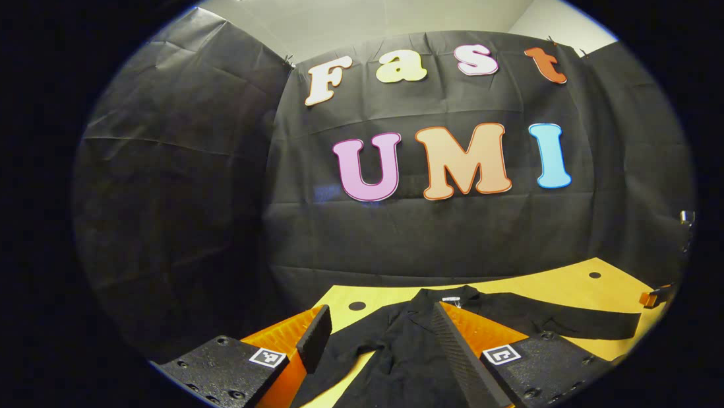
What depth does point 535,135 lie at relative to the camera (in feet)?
1.740

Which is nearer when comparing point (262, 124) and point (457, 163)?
point (457, 163)

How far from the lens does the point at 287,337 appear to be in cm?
8.8

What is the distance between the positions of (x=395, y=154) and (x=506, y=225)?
20.30 inches

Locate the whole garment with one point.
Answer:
(401, 369)

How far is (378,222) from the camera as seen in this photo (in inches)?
31.44

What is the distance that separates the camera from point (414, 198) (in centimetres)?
74.0

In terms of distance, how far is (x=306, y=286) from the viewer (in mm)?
917

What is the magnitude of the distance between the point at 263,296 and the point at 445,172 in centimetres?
97.5

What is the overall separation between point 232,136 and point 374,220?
69.0cm

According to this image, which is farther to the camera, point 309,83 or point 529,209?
point 309,83

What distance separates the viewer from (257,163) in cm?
85.1

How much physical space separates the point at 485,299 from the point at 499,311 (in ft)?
0.221

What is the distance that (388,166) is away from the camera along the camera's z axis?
2.544 ft

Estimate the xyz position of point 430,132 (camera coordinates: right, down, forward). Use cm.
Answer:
(24.6, -29.8, 68.9)

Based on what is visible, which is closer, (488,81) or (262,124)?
(488,81)

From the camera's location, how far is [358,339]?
14.50 inches

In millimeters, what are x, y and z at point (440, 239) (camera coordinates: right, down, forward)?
(286, 148, 719)
